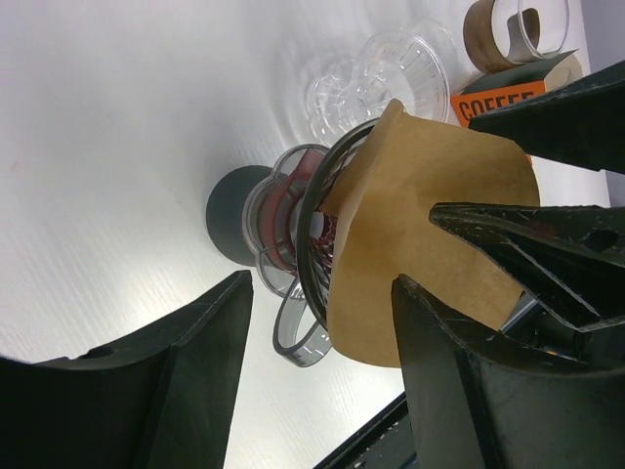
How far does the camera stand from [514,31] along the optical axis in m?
0.332

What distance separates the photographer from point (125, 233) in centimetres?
30.0

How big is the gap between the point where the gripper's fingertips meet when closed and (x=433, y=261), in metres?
0.054

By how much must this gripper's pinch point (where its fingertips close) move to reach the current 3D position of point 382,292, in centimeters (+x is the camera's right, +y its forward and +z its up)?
(2.6, 0.8, -0.5)

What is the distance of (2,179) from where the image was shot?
260 millimetres

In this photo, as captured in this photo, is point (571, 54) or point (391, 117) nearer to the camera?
point (391, 117)

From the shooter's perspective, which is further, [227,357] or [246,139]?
[246,139]

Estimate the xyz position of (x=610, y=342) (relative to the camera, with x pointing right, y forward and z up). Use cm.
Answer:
(35.5, 45.7, -13.0)

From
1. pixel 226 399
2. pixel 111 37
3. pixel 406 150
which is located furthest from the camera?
pixel 111 37

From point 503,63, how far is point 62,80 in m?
0.366

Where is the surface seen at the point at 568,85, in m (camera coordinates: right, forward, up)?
(0.106, 0.158, 0.063)

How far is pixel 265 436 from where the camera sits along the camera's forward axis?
0.377 metres

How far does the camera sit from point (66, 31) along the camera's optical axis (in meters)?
0.270

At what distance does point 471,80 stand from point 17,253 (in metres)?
0.478

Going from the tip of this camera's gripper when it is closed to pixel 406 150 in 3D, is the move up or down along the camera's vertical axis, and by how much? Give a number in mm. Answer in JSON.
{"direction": "up", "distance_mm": 49}

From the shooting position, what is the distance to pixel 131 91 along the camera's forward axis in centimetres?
29.3

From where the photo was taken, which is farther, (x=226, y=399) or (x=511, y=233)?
(x=511, y=233)

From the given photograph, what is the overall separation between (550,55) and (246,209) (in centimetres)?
32.0

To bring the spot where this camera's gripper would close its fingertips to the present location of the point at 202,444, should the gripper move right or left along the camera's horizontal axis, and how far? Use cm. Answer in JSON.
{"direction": "left", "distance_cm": 2.9}

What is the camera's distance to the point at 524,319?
552mm

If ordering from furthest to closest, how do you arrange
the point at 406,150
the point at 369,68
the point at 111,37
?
the point at 369,68, the point at 111,37, the point at 406,150

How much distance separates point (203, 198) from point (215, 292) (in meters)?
0.222

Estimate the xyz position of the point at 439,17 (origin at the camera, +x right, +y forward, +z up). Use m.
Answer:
(0.141, 0.434, 0.250)

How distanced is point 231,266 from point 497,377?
304 millimetres

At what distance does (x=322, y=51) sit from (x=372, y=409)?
15.46 inches

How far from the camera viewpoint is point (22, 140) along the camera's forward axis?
26.4cm

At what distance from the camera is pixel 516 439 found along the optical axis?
5.8 cm
